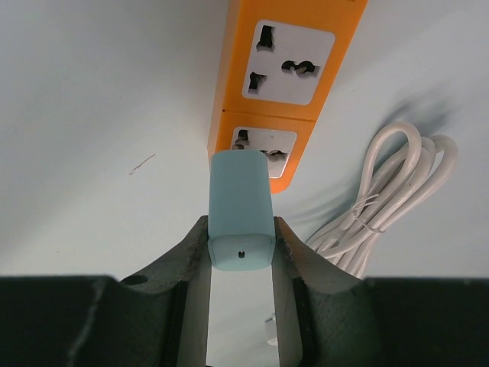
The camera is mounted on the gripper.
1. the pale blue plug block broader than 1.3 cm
Yes
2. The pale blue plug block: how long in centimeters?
5.6 cm
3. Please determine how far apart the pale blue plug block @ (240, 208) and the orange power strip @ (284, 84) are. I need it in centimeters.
5.9 cm
